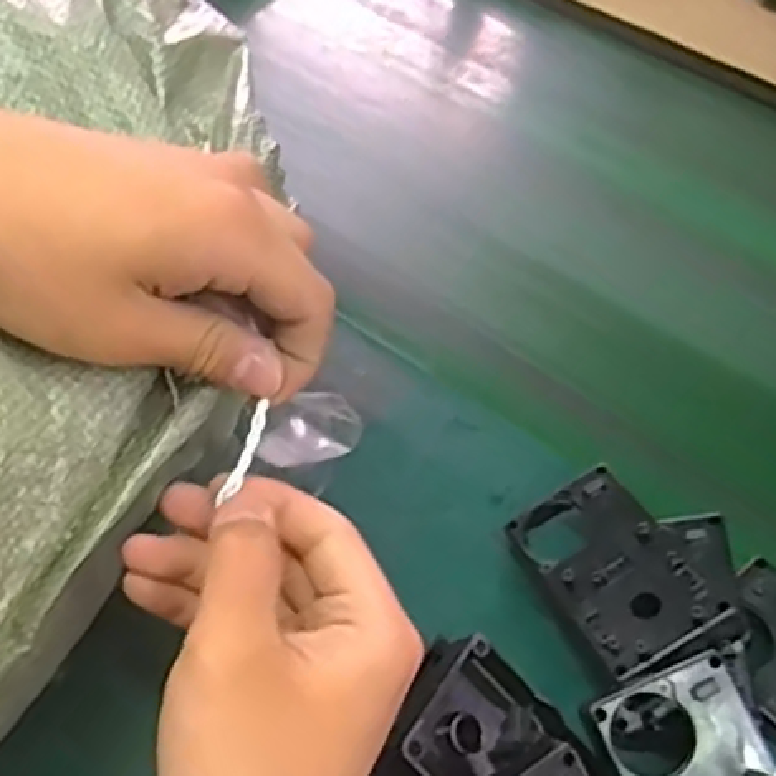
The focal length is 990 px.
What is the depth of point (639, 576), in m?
0.43
